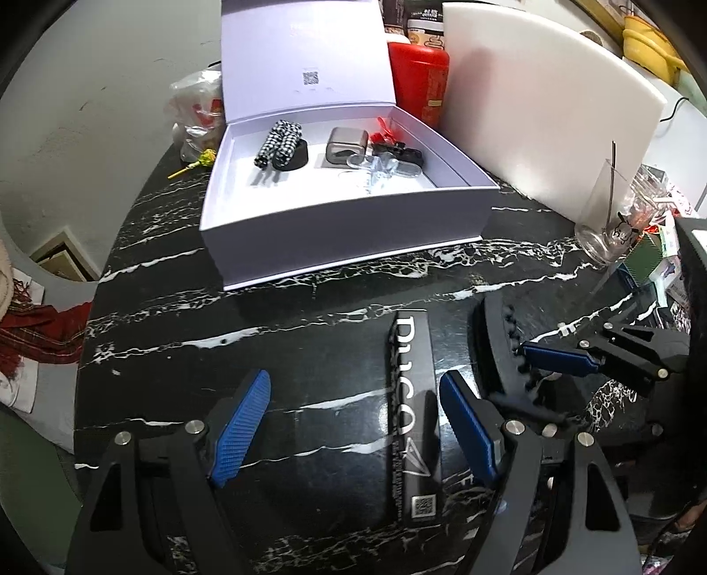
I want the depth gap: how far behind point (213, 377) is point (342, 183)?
4.5 inches.
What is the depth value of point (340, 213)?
6.5 inches.
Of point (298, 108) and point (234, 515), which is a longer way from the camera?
Point (298, 108).
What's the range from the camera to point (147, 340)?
6.4 inches.
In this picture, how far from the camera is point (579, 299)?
7.7 inches.
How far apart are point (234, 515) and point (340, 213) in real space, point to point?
7.6 inches.
